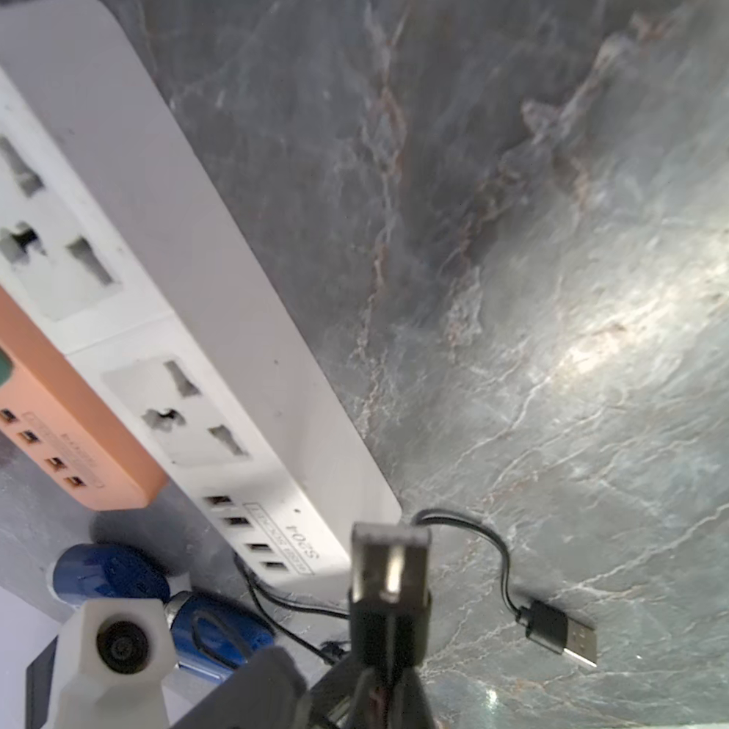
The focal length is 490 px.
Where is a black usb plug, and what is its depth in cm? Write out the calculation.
Pixel: (553, 630)
Edge pixels: (520, 611), (597, 652)
Size in pixels = √((597 - 520)² + (652 - 611)²) = 87 px
True size ≈ 3.0 cm
Depth = focal length × true size / size in pixels = 490 × 3.0 / 87 = 16.9 cm
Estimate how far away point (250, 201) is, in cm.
11.9
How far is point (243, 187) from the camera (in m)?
0.117
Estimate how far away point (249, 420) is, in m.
0.123
